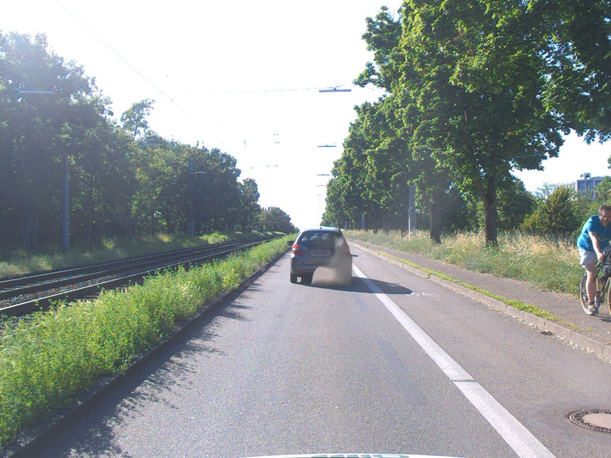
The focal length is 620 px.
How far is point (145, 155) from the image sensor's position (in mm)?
58982

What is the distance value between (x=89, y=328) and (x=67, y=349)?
7.46 feet

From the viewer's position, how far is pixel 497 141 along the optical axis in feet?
69.7

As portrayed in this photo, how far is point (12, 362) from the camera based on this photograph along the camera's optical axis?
550 centimetres

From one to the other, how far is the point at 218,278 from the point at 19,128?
31.4 meters

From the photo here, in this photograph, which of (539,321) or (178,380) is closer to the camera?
(178,380)

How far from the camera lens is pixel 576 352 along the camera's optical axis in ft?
26.0

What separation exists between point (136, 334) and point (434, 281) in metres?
12.5

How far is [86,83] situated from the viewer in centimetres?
4106

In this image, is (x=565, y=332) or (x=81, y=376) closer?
(x=81, y=376)

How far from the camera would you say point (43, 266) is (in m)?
22.5

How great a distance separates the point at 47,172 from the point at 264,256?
20.3 meters

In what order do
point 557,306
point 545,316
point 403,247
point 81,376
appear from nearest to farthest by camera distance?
point 81,376 → point 545,316 → point 557,306 → point 403,247

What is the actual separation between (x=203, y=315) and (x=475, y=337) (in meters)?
4.24

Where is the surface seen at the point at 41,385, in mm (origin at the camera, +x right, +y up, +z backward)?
(-2038, -1151, -4846)

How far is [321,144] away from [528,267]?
37.1 meters

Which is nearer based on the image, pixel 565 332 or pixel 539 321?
pixel 565 332

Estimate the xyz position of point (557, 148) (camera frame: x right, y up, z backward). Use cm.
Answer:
(1065, 324, -2563)

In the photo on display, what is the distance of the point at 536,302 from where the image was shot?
1164 centimetres

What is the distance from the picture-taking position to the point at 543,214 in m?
69.1

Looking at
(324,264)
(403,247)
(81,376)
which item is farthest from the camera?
(403,247)

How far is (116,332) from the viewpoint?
647 cm

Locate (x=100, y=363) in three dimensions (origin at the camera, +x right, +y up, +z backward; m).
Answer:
(-1.88, -1.18, -5.72)
